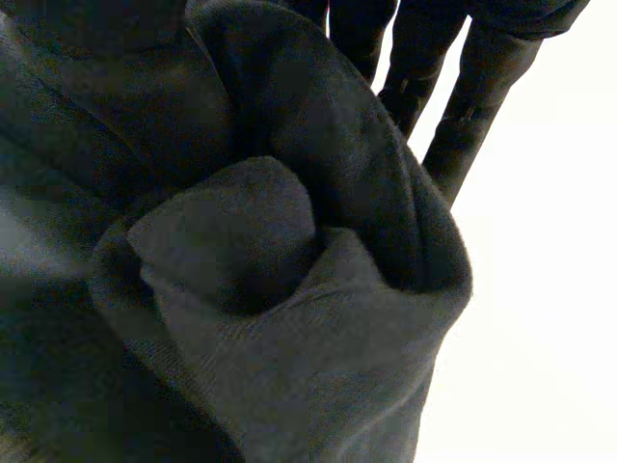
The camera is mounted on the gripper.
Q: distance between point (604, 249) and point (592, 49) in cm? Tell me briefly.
Measured in 3D, the distance from point (604, 249) to point (592, 49) is 33.0 centimeters.
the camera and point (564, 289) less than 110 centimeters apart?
yes
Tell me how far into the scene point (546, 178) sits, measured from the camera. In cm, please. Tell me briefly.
The range from the camera to point (546, 178) is 52.1 centimeters.
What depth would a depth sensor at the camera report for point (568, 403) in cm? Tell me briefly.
Point (568, 403) has a depth from the camera of 42.9 centimeters.
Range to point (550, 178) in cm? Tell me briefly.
Looking through the camera, point (550, 178) is about 52.0 centimeters away.
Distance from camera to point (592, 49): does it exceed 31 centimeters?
yes
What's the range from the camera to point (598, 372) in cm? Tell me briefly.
In this image, the depth of point (598, 372) is roughly 43.9 centimeters.
